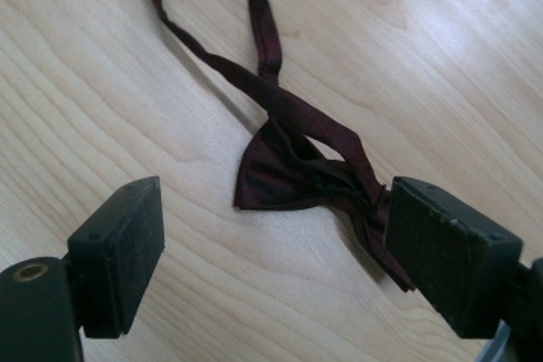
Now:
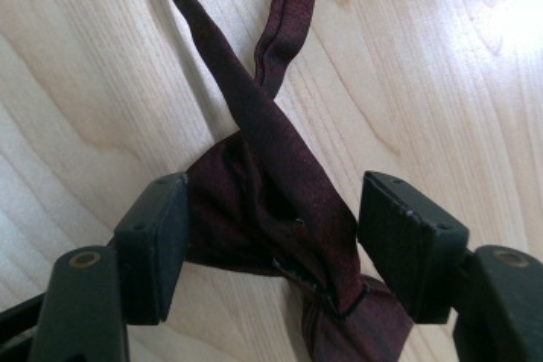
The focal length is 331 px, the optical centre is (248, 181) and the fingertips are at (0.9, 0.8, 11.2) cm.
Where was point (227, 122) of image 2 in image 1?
[256, 121]
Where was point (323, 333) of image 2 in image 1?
[372, 239]
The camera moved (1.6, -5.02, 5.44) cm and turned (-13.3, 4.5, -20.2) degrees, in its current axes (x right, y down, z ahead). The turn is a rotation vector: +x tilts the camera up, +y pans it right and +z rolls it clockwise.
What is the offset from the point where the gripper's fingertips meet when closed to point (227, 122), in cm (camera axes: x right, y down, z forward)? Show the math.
Match in image 1: (256, 121)
Lens distortion: small
Corrected for the turn = (256, 121) rotated by (13.3, -4.5, 20.2) degrees = (266, 41)
Parallax in y = 41 - 122 = -81 px
Pixels from centre = 41 - 181 = -140 px
Depth = (focal length · move down - pixels from centre · move ahead) / parallax = (331 · (-5.02) - (-140) · 5.44) / (-81) = (-1661.62 - (-761.6)) / (-81) = -900.02 / (-81) = 11.1 cm
Right of the camera = (x - centre x) · depth / focal length = (227 - 248) · 11.1 / 331 = -0.7 cm
Down from the camera = (y - centre y) · depth / focal length = (122 - 181) · 11.1 / 331 = -2.0 cm
Offset = (right, down, depth) - fingertips = (-0.7, -2.0, 11.1) - (0.9, 0.8, 11.2) = (-1.6, -2.8, -0.1) cm
Would closing now pinch that exact spot? no
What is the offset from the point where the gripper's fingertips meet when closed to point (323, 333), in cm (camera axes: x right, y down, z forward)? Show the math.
Match in image 1: (372, 239)
Lens distortion: small
Corrected for the turn = (372, 239) rotated by (13.3, -4.5, 20.2) degrees = (328, 195)
Parallax in y = 195 - 333 = -138 px
Pixels from centre = 195 - 181 = 14 px
Depth = (focal length · move down - pixels from centre · move ahead) / parallax = (331 · (-5.02) - 14 · 5.44) / (-138) = (-1661.62 - 76.16) / (-138) = -1737.78 / (-138) = 12.6 cm
Right of the camera = (x - centre x) · depth / focal length = (323 - 248) · 12.6 / 331 = 2.9 cm
Down from the camera = (y - centre y) · depth / focal length = (333 - 181) · 12.6 / 331 = 5.8 cm
Offset = (right, down, depth) - fingertips = (2.9, 5.8, 12.6) - (0.9, 0.8, 11.2) = (2.0, 5.0, 1.4) cm
Would closing now pinch that exact spot? no
